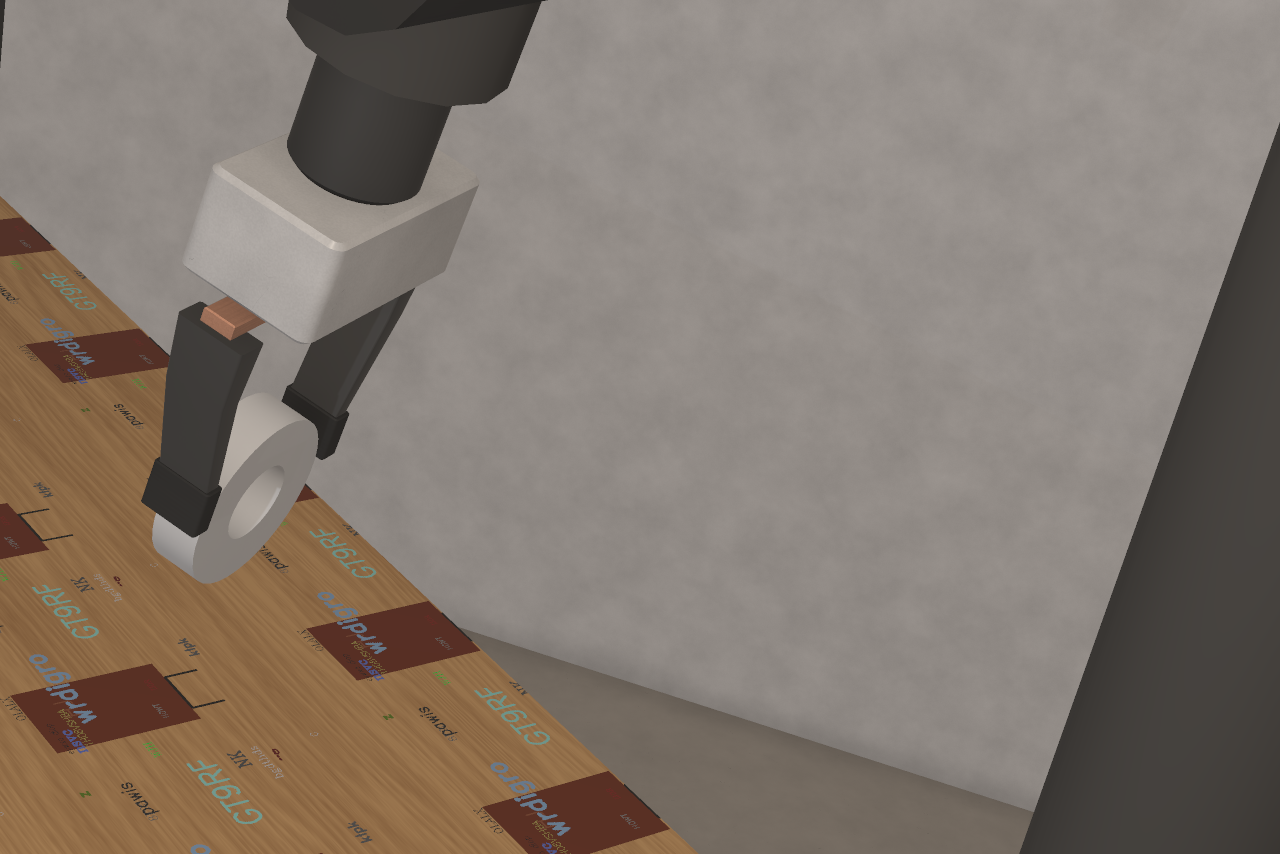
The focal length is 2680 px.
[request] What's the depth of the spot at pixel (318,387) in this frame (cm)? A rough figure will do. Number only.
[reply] 100
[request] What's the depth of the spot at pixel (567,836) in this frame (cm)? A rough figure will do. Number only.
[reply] 128
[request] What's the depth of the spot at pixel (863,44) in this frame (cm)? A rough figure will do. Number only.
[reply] 272
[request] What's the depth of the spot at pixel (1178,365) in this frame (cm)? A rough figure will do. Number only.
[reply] 276
